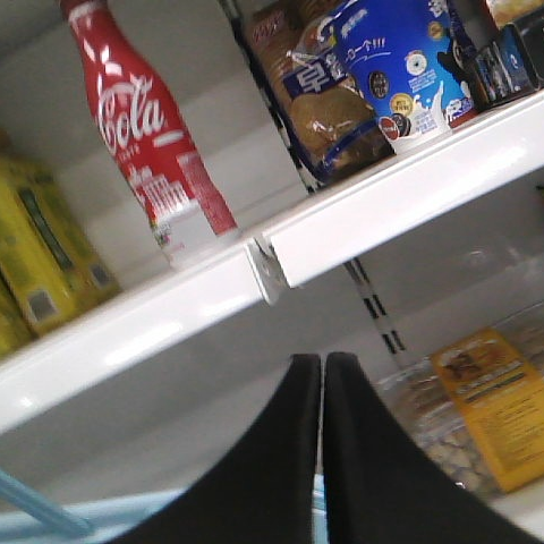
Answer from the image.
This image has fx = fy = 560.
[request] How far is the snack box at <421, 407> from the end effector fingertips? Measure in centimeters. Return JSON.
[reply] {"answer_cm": 40.5}
